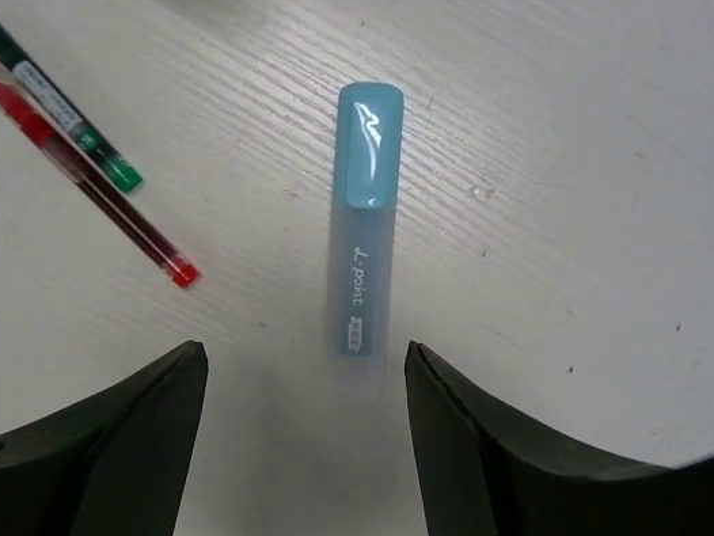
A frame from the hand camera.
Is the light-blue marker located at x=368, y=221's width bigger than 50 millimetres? no
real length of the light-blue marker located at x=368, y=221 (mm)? 106
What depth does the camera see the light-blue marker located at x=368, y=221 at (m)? 0.192
